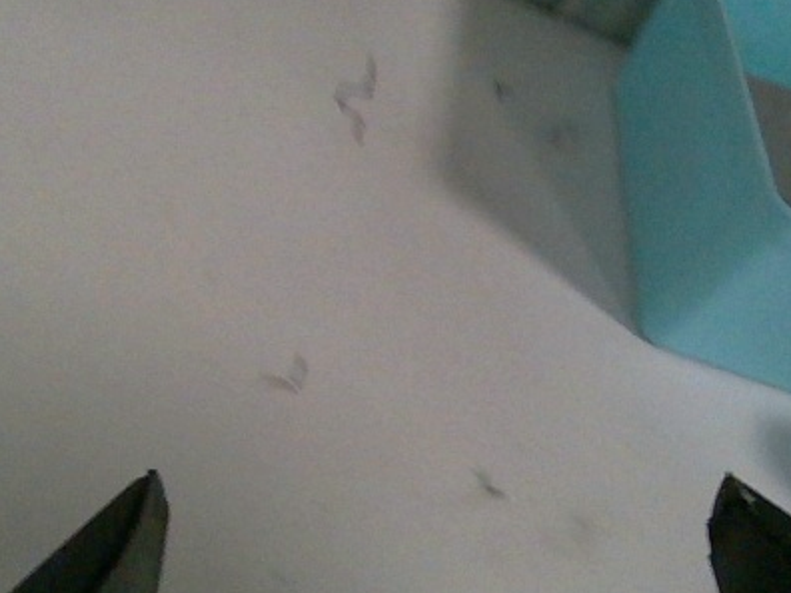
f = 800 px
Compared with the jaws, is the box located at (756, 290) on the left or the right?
Right.

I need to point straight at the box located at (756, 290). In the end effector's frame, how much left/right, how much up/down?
17.3 cm right, 9.7 cm down.

